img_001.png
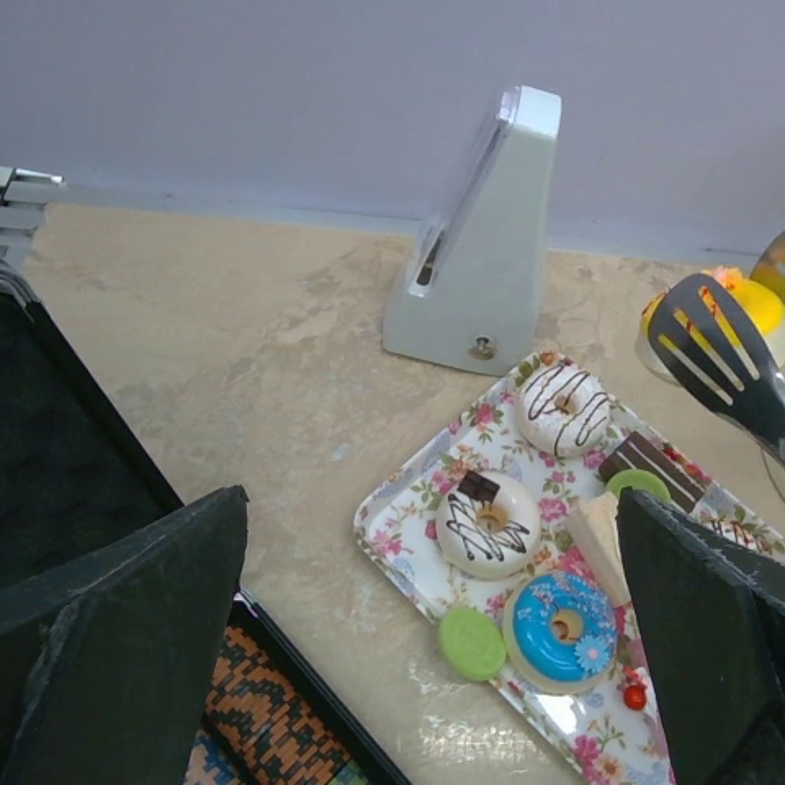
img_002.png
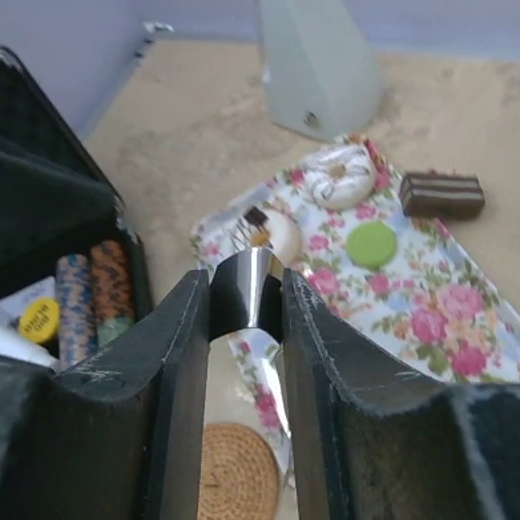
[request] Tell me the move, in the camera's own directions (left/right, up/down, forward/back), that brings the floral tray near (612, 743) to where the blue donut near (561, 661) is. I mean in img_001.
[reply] Left: 3.2 cm, up: 5.5 cm and back: 1.4 cm
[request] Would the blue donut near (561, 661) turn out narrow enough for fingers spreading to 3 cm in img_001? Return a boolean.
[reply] False
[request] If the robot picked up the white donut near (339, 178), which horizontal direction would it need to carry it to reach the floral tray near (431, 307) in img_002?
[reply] Right
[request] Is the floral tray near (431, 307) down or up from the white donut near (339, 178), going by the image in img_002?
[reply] Down
